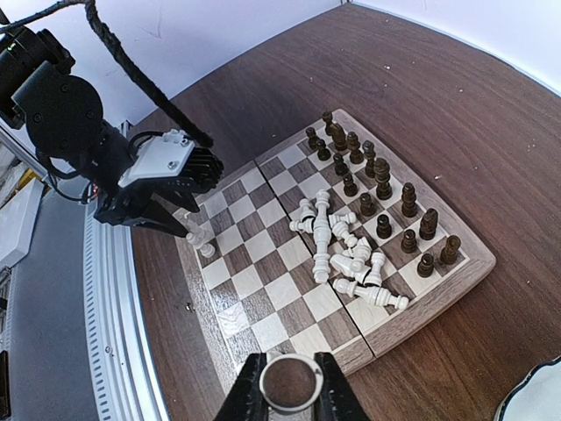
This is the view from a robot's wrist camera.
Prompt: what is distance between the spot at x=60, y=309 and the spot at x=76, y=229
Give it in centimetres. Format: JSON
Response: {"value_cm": 18.0}

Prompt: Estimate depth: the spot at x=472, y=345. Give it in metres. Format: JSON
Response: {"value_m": 0.214}

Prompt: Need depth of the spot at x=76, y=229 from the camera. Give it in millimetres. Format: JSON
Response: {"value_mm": 528}

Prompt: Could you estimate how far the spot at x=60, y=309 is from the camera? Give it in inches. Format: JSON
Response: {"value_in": 16.5}

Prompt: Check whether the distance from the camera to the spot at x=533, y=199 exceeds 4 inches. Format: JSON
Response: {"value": true}

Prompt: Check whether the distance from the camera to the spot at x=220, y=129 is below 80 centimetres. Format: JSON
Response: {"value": true}

